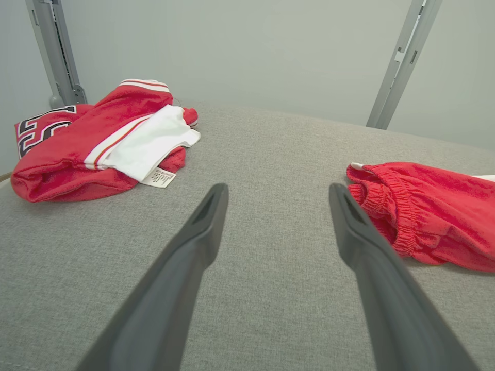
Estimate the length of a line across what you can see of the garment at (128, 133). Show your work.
Real span ≈ 22.4 cm
Endpoints: (10, 178), (193, 109)
Span in pixels = √((193 − 10)² + (178 − 109)²) = 196 px
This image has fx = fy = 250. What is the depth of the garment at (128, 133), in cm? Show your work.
Depth = focal length × real span / span in pixels = 250 × 22.4 / 196 = 28.6 cm
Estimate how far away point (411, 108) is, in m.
0.795
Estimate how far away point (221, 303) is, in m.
0.200
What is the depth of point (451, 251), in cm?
23.9
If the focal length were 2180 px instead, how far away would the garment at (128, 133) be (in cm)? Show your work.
Depth = focal length × real span / span in pixels = 2180 × 22.4 / 196 = 249.1 cm
